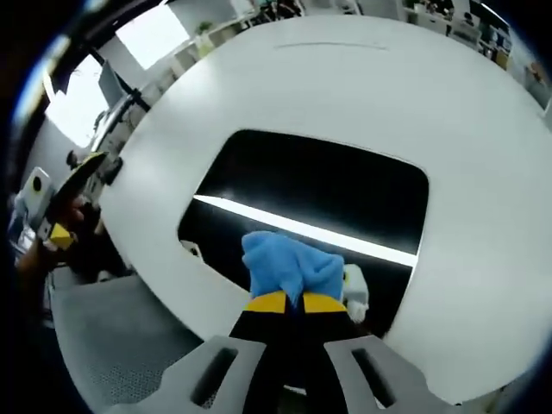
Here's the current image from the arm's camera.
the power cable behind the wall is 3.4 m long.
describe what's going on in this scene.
a gripper with yellow-tipped fingers is holding a bunched-up blue cloth over a shiny black panel with a bright white strip of light across it. the panel sits on a big white surface, with a grey seat at the lower left. bright windows and a cluttered room are visible in the background.
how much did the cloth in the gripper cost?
i can't tell what it cost from a photo.
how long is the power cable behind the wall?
3.4 m
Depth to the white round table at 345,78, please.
214 mm from the camera.
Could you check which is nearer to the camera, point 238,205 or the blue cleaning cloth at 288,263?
The blue cleaning cloth at 288,263 is closest.
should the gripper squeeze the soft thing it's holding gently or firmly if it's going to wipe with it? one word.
firmly
